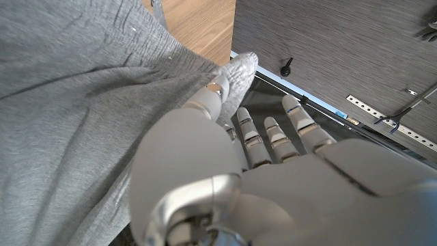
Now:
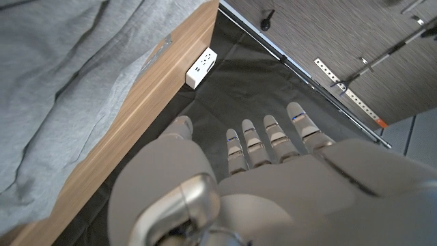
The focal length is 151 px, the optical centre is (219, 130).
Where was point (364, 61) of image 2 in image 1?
[413, 93]
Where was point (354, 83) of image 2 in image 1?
[406, 117]
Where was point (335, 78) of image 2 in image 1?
[378, 114]
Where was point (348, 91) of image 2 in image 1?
[401, 127]
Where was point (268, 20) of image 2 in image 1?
[288, 67]
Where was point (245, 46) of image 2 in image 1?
[261, 91]
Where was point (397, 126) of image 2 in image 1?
out of view
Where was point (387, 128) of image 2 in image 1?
out of view
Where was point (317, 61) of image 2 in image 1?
[350, 98]
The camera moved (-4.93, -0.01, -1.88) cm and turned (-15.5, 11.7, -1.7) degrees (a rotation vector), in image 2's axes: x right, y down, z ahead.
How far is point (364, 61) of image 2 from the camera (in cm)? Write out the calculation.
Same point in image 1: (413, 93)
Lens distortion: small, but non-square pixels can throw off triangulation
Depth by eye ≈ 114.0 cm
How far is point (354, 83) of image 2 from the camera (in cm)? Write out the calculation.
Same point in image 1: (406, 117)
Lens distortion: small
With the camera's turn undone = (406, 117) rotated by (15.5, -11.7, 1.7) degrees = (350, 85)
Shift in x = 350 - 354 = -4 px, too small to triangulate
Depth by eye ≈ 124.4 cm
